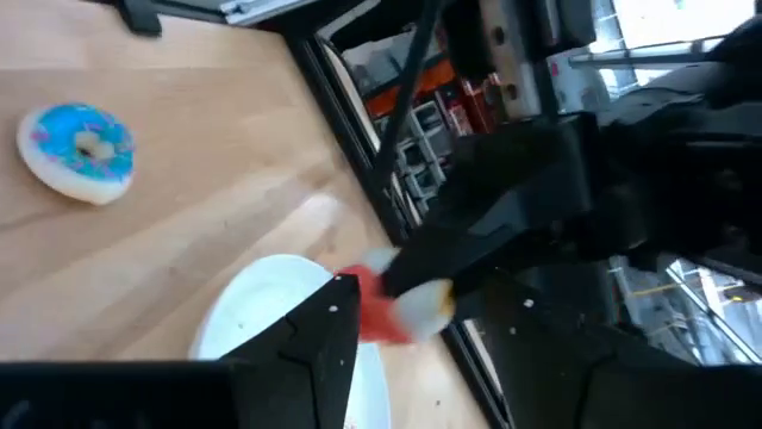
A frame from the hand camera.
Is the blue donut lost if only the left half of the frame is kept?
No.

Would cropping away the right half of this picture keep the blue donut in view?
Yes.

